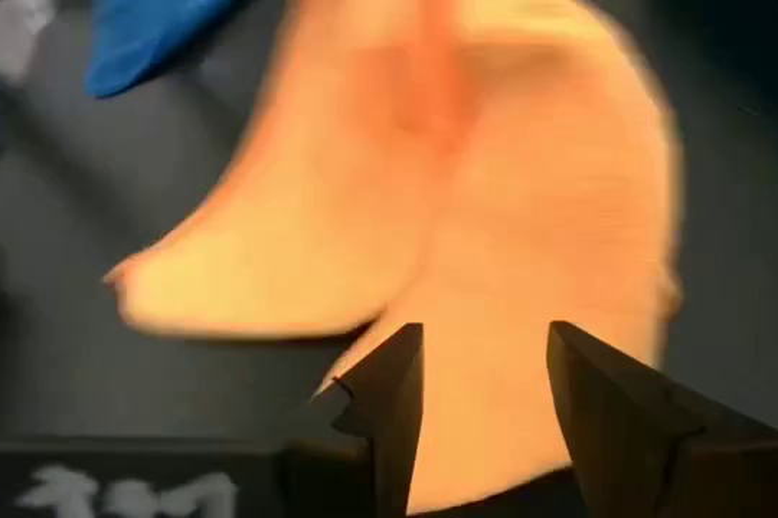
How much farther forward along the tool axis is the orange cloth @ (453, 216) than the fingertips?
Roughly 10.9 centimeters.
